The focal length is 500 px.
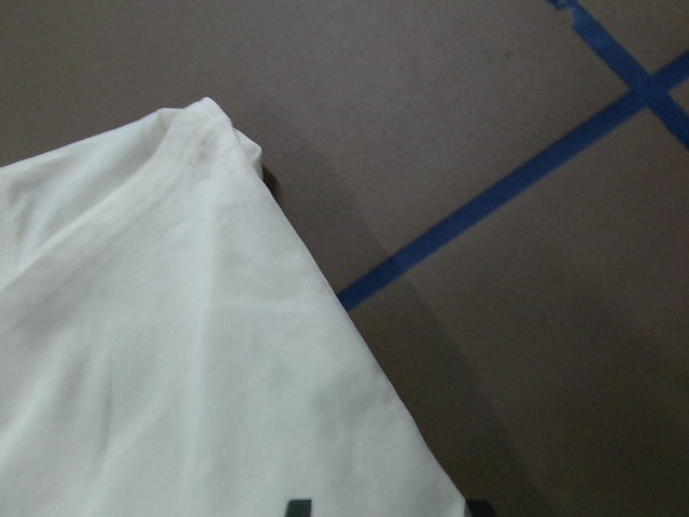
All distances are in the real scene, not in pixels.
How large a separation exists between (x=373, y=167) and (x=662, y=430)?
0.524 ft

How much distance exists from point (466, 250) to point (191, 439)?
5.78 inches

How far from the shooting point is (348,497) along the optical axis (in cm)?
19.1

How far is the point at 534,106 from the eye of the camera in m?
0.22

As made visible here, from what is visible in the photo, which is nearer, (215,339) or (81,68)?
(215,339)

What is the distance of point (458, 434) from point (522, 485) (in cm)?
3.0

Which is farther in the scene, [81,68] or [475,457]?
[81,68]

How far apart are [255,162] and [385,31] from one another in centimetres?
9.1

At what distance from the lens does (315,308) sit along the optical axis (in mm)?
213

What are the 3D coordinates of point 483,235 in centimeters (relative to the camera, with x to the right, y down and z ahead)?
(6.0, -0.9, 21.7)

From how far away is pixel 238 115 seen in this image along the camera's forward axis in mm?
258

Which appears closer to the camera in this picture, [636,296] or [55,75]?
[636,296]

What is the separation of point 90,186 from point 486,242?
0.21 meters

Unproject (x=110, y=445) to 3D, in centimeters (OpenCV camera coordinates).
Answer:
(-10.9, 8.7, 23.0)

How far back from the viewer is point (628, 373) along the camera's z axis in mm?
195

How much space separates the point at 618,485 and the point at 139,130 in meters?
0.27

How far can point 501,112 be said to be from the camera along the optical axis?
22.4 cm

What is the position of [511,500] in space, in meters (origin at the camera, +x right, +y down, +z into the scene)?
(0.066, 0.097, 0.198)

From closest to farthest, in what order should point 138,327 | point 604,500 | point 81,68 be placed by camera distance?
point 604,500, point 138,327, point 81,68

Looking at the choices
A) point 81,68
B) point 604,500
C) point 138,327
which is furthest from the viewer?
point 81,68

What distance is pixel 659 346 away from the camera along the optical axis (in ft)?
0.64

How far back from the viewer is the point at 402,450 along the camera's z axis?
7.56 inches

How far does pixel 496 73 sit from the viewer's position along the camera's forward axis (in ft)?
0.75
